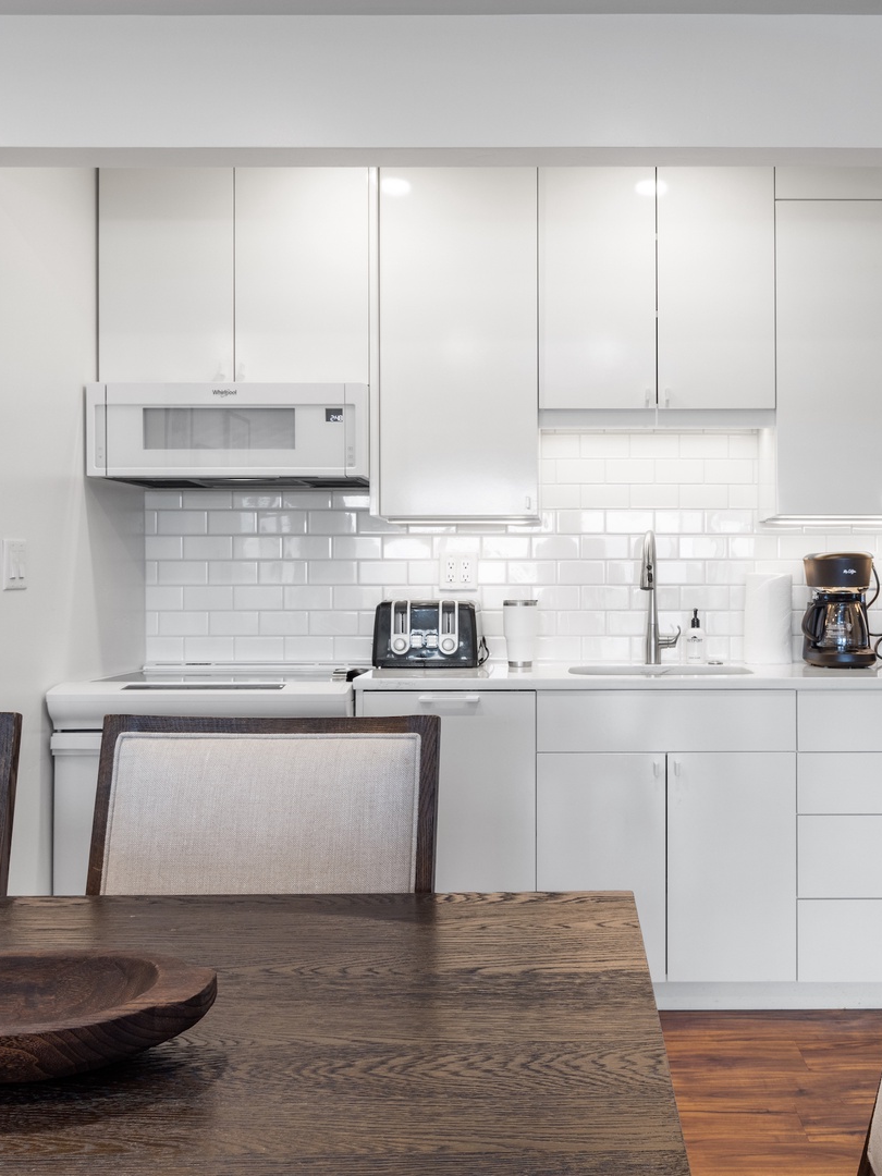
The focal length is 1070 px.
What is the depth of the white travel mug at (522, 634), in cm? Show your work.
Edges: (521, 599), (521, 668)
Physical size ≈ 21.2 cm
Size in pixels = 668 − 599 = 69 px
Distance from the camera = focal length × physical size ÷ size in pixels = 1070 × 21.2 ÷ 69 = 328.8 cm
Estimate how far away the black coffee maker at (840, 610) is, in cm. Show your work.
Edges: (843, 552), (839, 668)
Physical size ≈ 34.2 cm
Size in pixels = √((843 − 839)² + (668 − 552)²) = 116 px
Distance from the camera = focal length × physical size ÷ size in pixels = 1070 × 34.2 ÷ 116 = 315.5 cm
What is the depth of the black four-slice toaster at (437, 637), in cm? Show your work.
Edges: (373, 636), (484, 636)
Physical size ≈ 33.5 cm
Size in pixels = 484 − 373 = 111 px
Distance from the camera = focal length × physical size ÷ size in pixels = 1070 × 33.5 ÷ 111 = 322.9 cm
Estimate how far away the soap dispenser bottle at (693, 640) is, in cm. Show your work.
Edges: (695, 608), (698, 664)
Physical size ≈ 18.0 cm
Size in pixels = √((698 − 695)² + (664 − 608)²) = 56 px
Distance from the camera = focal length × physical size ÷ size in pixels = 1070 × 18.0 ÷ 56 = 343.9 cm
